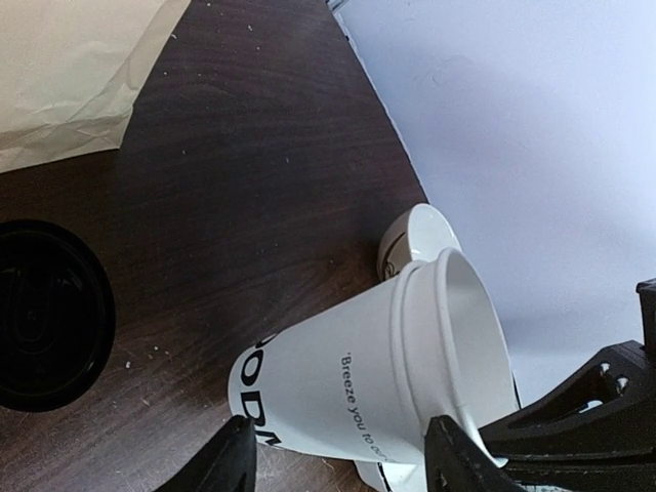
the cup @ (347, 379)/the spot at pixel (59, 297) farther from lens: The spot at pixel (59, 297)
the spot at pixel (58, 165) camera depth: 7 inches
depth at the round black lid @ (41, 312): 5 inches
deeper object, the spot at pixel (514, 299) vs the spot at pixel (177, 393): The spot at pixel (514, 299)
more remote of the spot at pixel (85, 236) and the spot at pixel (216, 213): The spot at pixel (216, 213)
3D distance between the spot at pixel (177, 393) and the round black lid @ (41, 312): 4 inches
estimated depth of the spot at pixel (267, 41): 14 inches
